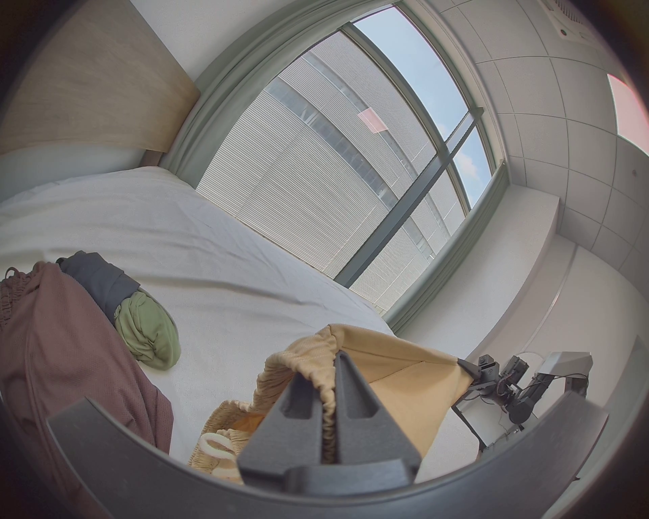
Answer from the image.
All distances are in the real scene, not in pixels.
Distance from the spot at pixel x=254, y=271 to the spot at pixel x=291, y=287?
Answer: about 18.8 cm
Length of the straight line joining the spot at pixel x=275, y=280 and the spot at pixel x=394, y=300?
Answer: about 158.6 cm
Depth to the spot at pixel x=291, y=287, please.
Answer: about 76.6 cm
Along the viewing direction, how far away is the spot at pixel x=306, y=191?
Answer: about 120.6 cm
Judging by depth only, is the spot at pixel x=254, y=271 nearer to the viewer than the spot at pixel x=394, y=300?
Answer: yes
